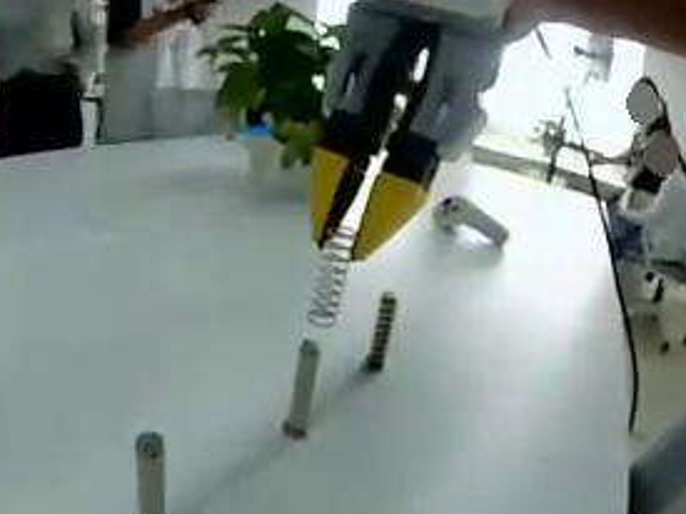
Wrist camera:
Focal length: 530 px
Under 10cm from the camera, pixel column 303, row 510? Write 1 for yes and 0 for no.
0
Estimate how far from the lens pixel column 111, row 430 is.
Approximately 26.2cm.
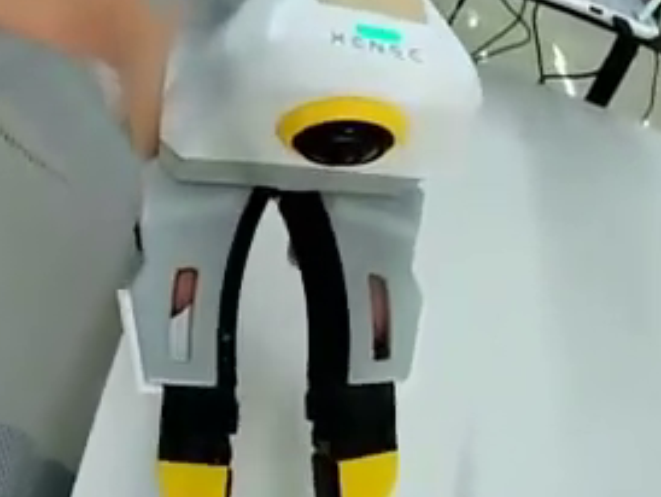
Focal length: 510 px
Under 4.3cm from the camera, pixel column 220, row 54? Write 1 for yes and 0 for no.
0
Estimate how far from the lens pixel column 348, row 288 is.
Approximately 15.3cm.
